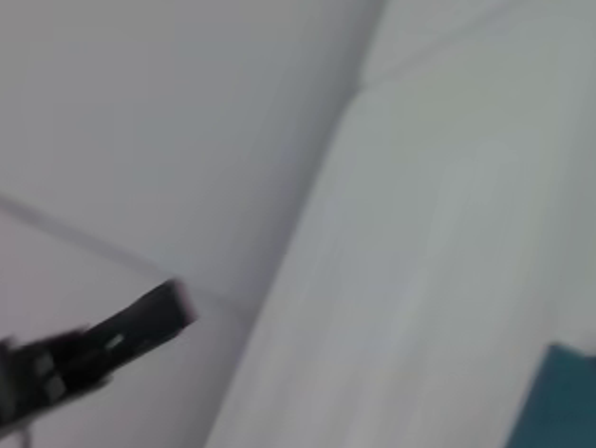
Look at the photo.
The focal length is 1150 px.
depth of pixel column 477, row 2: 79 centimetres
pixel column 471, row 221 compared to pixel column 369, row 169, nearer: pixel column 471, row 221
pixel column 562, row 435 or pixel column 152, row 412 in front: pixel column 562, row 435
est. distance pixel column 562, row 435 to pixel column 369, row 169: 46 centimetres
